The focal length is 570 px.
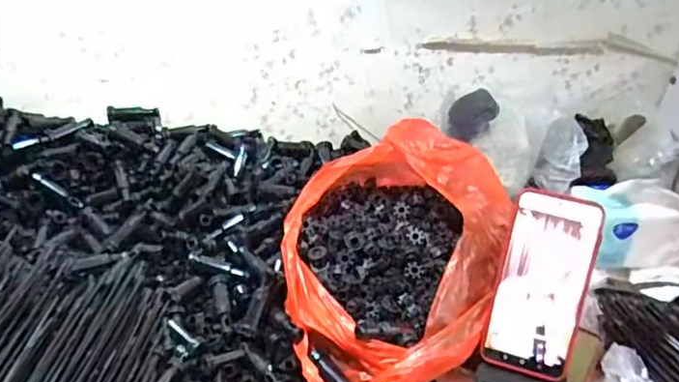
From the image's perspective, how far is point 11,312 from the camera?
489 millimetres

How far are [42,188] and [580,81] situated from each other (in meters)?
0.770

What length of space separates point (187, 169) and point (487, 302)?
39.7cm

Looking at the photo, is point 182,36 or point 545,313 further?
point 182,36

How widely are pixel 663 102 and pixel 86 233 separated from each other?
33.49 inches

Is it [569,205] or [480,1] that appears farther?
[480,1]

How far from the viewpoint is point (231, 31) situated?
29.99 inches

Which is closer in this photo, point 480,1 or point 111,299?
point 111,299

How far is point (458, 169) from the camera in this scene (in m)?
0.596

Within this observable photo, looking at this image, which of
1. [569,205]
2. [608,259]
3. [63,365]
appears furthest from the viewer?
[608,259]

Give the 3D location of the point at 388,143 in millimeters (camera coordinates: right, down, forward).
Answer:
(54, -52, 625)

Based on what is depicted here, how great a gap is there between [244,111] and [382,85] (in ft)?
0.661

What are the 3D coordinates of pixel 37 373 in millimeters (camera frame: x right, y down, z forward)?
(-246, 149, 460)

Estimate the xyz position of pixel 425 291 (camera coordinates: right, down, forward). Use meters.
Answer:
(0.084, 0.099, 0.557)

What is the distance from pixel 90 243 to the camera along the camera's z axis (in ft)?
2.226

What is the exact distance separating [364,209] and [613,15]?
19.43 inches

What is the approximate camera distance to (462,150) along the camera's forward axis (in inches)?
24.04

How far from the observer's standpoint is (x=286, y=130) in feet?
2.771

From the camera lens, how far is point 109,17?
2.424 ft

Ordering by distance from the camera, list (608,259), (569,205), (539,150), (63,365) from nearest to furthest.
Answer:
(63,365) → (569,205) → (608,259) → (539,150)

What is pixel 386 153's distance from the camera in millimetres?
631

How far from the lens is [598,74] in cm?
87.4

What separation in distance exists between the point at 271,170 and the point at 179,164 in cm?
11.8
